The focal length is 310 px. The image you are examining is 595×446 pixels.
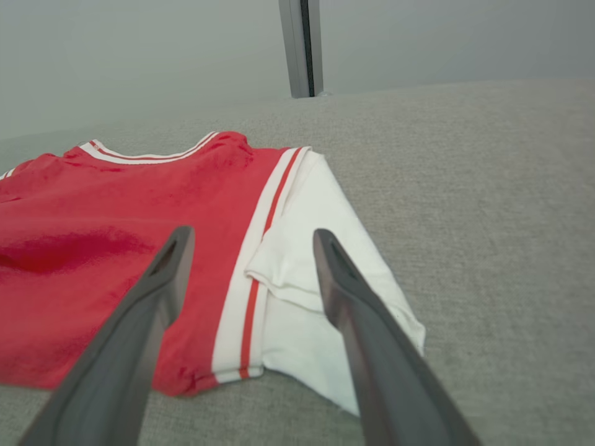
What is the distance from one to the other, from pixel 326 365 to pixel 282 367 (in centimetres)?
1.7

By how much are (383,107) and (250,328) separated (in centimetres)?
22.5

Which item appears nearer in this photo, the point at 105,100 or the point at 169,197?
the point at 169,197

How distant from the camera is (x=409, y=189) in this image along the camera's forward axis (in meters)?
0.184

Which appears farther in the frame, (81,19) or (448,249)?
(81,19)

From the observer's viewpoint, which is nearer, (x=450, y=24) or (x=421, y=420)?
(x=421, y=420)

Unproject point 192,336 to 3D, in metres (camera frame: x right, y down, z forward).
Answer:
(-0.045, 0.049, 0.125)

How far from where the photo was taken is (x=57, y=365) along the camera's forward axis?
0.123m

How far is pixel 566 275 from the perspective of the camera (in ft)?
0.454

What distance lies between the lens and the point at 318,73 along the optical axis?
567 mm

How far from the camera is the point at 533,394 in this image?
10.9 cm

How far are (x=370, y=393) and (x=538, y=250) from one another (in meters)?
0.127

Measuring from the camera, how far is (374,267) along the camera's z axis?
0.465 ft

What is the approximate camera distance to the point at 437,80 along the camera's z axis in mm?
550

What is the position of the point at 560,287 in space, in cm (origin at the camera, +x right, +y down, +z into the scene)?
(10.8, 2.7, 13.5)

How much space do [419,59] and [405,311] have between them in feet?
1.765

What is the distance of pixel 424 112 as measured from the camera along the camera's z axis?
0.253m

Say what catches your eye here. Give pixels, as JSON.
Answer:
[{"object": "white sleeve", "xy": [308, 260]}]
